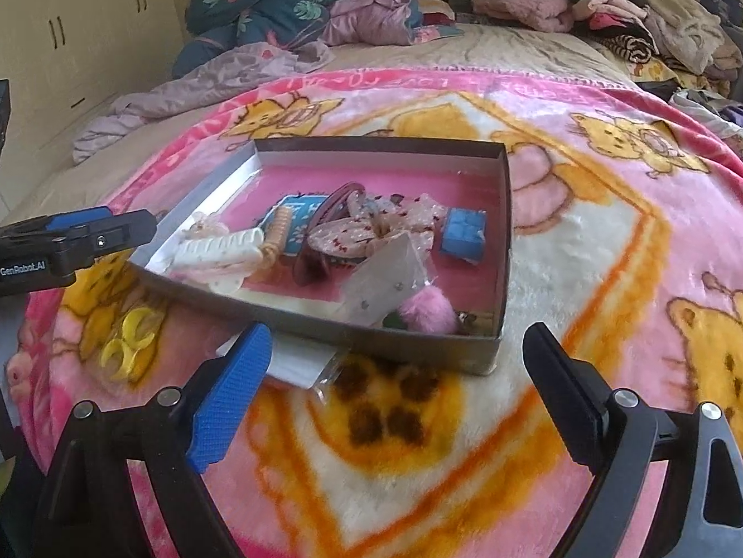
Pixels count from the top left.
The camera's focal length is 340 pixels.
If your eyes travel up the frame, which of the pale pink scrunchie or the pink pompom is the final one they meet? The pale pink scrunchie.
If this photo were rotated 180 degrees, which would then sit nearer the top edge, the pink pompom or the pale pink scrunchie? The pink pompom.
